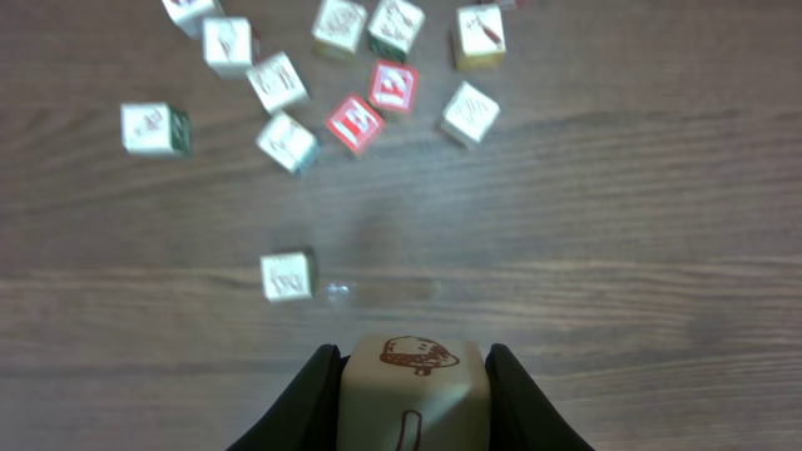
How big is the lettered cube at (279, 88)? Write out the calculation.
True span ≈ 3.4 cm
Opposite edges: (265, 62), (289, 105)
Apparent span = sqrt((289 - 265)^2 + (105 - 62)^2) = 49 px
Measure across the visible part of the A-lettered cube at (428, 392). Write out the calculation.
True span ≈ 2.9 cm
Opposite edges: (340, 392), (489, 392)
Apparent span = 489 - 340 = 149 px
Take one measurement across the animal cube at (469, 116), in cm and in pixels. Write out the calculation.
True span ≈ 3.2 cm
Opposite edges: (449, 102), (487, 128)
Apparent span = sqrt((487 - 449)^2 + (128 - 102)^2) = 46 px
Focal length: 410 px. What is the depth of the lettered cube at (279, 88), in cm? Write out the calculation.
Depth = focal length * true span / apparent span = 410 * 3.4 / 49 = 28.4 cm
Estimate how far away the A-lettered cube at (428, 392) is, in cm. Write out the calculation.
Depth = focal length * true span / apparent span = 410 * 2.9 / 149 = 8.0 cm
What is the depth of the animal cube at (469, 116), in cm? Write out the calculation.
Depth = focal length * true span / apparent span = 410 * 3.2 / 46 = 28.5 cm
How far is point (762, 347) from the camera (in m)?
0.332
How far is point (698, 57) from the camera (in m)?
0.321
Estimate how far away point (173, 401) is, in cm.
31.0
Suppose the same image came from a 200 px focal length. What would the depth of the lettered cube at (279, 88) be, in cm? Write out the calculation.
Depth = focal length * true span / apparent span = 200 * 3.4 / 49 = 13.9 cm
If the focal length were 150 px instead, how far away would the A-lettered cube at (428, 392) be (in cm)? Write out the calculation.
Depth = focal length * true span / apparent span = 150 * 2.9 / 149 = 2.9 cm
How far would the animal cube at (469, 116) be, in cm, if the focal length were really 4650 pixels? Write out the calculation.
Depth = focal length * true span / apparent span = 4650 * 3.2 / 46 = 323.5 cm
